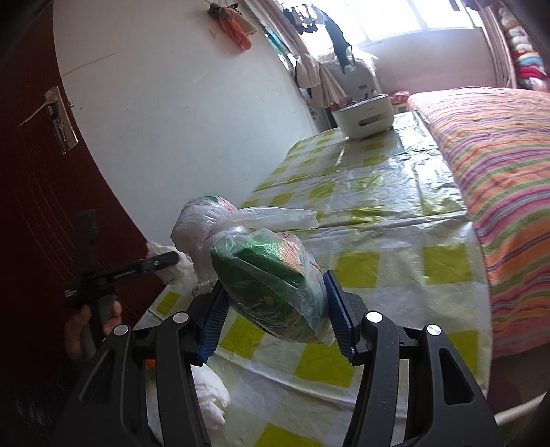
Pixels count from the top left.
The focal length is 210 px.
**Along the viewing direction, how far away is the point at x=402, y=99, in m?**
1.535 metres

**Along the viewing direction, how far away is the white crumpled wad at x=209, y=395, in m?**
0.138 metres

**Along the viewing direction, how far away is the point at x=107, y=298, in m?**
0.180 metres

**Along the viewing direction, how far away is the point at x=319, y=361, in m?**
0.168 metres

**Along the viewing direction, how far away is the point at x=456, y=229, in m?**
0.195 metres

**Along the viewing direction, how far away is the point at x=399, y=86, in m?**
1.679 metres

